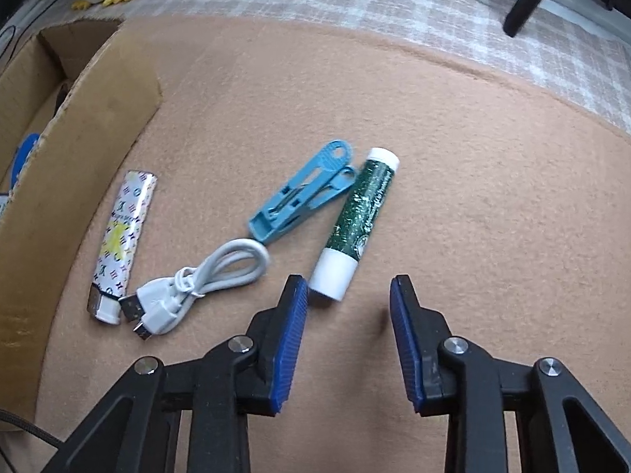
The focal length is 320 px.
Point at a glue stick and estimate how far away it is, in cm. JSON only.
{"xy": [355, 223], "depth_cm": 13.2}
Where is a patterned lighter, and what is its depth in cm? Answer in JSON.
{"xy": [121, 244], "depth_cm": 13.1}
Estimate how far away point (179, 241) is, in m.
0.143
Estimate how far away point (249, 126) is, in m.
0.169
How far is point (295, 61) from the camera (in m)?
0.188
